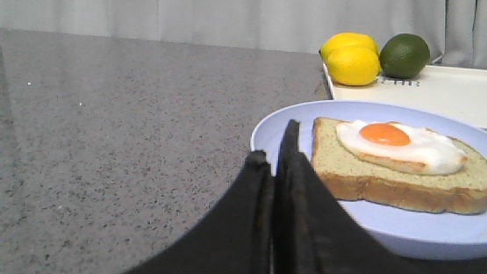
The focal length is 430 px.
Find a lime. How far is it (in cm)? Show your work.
Pixel: (404, 55)
Edge pixels: (404, 33), (404, 78)
Span in pixels = 78 - 33 = 45 px
Real span ≈ 6.8 cm
Depth = focal length · real span / span in pixels = 430 · 6.8 / 45 = 65.0 cm
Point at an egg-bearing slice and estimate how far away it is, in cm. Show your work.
Pixel: (398, 147)
Edge pixels: (337, 134), (466, 160)
Span in pixels = √((466 - 337)² + (160 - 134)²) = 132 px
Real span ≈ 10.0 cm
Depth = focal length · real span / span in pixels = 430 · 10.0 / 132 = 32.6 cm
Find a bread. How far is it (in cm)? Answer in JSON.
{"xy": [465, 191], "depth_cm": 30.2}
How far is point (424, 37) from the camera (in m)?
0.792
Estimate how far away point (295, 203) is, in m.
0.086
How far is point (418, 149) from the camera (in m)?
0.331
